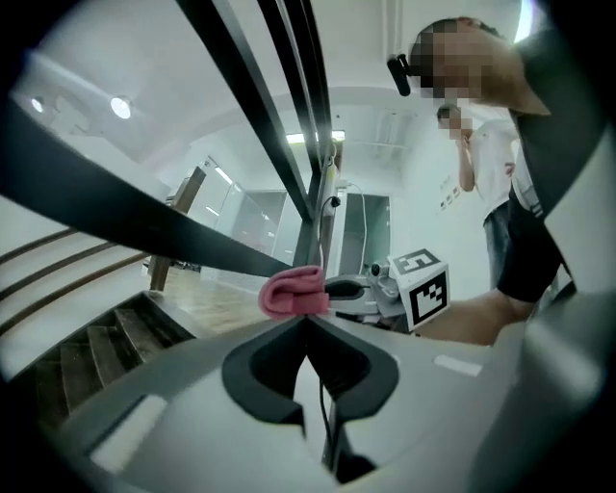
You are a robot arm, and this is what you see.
Operator: Please report the distance between the lens and the spot at <378, 125>.
1) 3.55m 2) 2.06m
Robot: 2
Operator: i need the depth for the spot at <421, 222>
1) 3.75m 2) 1.71m
Robot: 2
Operator: If I drew a straight line from the spot at <222, 292> to the spot at <391, 280>, how long would it be?
1) 3.50m 2) 1.35m 3) 2.17m 4) 5.63m
Robot: 3
Operator: closer to camera: the spot at <391, 280> or the spot at <263, 183>?
1) the spot at <391, 280> 2) the spot at <263, 183>
Robot: 1
Operator: depth check: the spot at <222, 292> vs the spot at <265, 240>, which is farther
1) the spot at <265, 240> 2) the spot at <222, 292>
Robot: 1
Operator: distance from camera to the spot at <404, 143>?
1) 4.09m 2) 2.09m 3) 8.02m
Robot: 2
Operator: In three-dimensional space, how far apart are the spot at <404, 143> and the spot at <265, 240>?
1) 1.81m 2) 5.94m 3) 3.28m
Robot: 3
